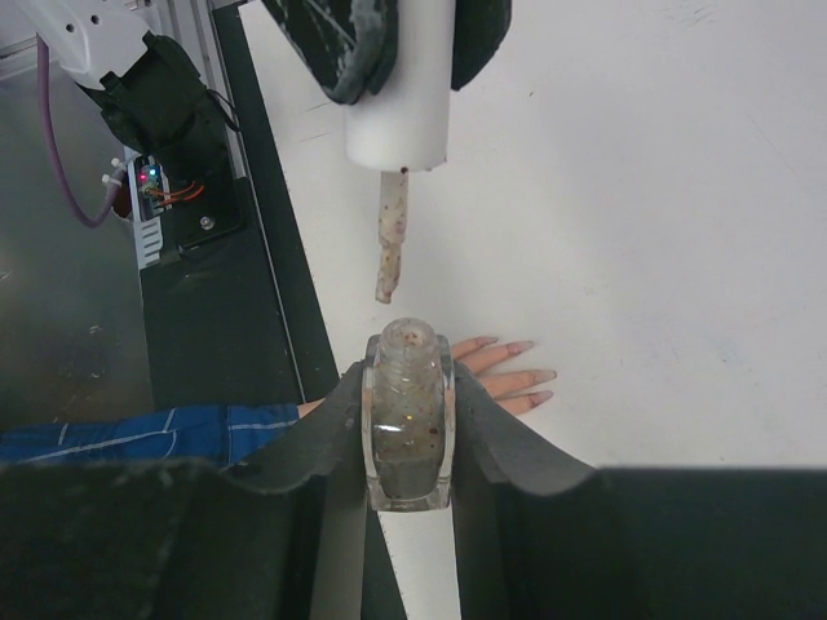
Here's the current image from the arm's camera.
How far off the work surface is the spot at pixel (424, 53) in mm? ~360 mm
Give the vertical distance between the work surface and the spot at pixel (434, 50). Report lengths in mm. ~360 mm
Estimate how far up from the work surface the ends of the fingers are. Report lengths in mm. ~266 mm
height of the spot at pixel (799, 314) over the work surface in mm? ~0 mm
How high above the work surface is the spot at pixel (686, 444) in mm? ~0 mm
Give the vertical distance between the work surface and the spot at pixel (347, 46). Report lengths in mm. ~364 mm
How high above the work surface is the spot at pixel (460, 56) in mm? ~353 mm
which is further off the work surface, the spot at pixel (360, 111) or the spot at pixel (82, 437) the spot at pixel (360, 111)
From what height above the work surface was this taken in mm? ~410 mm
